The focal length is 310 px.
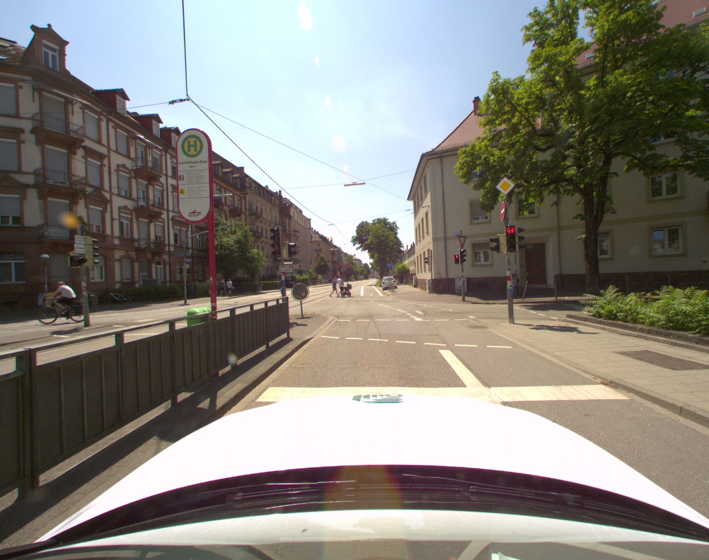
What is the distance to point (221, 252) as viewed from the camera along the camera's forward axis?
35509 mm

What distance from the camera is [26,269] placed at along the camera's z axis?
22013mm

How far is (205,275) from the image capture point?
40.3 metres

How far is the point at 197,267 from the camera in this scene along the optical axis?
38.8 meters

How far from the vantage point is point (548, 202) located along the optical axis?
19186 millimetres

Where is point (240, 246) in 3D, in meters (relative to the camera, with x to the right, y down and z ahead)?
(-13.58, -3.92, 38.18)

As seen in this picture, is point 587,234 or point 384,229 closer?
point 587,234

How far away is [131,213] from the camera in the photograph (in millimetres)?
28966

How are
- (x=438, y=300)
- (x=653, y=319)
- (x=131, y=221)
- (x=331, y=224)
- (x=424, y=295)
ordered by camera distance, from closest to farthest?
(x=653, y=319)
(x=438, y=300)
(x=424, y=295)
(x=331, y=224)
(x=131, y=221)

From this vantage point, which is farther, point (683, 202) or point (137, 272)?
point (137, 272)

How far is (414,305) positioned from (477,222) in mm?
9260

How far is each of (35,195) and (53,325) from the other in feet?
47.9

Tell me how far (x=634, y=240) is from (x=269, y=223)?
189 ft

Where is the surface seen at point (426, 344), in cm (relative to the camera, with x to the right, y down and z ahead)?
(168, 146, 704)

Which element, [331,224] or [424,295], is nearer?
[424,295]

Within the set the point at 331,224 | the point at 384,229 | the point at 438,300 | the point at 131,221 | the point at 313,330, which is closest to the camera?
the point at 313,330

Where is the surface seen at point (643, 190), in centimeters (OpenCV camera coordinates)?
(1618, -495, 1630)

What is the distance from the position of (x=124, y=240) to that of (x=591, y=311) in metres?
33.4

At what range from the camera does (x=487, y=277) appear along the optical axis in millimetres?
21272

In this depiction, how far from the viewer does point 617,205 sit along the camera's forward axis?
17.1 m

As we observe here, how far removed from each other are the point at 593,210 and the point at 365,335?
1434 cm

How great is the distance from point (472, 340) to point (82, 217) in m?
29.2

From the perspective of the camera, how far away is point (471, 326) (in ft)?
30.8
